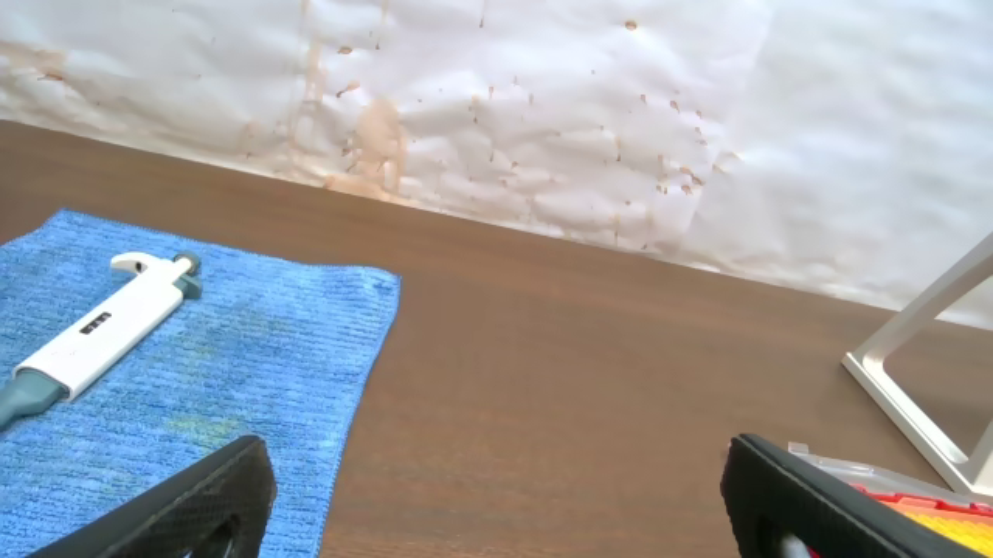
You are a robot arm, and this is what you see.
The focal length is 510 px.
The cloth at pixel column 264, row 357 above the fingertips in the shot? yes
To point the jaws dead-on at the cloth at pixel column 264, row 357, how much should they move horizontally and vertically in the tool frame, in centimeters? left by 16.1 centimeters, then down by 12.1 centimeters
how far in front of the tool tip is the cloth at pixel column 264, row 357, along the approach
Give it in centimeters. 19.6 centimeters
